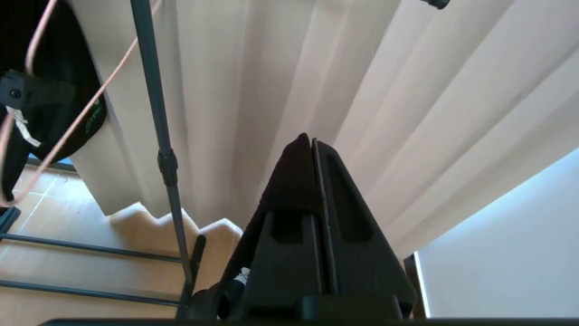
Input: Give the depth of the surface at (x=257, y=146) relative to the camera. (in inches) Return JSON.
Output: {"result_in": 32.5}
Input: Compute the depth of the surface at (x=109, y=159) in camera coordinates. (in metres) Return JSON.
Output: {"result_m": 0.885}
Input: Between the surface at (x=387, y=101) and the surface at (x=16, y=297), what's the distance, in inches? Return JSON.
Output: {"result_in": 50.7}
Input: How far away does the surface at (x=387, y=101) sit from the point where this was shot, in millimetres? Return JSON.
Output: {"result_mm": 673}
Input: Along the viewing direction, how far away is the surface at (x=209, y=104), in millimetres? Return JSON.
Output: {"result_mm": 708}
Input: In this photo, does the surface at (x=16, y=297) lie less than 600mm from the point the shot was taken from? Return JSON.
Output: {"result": false}
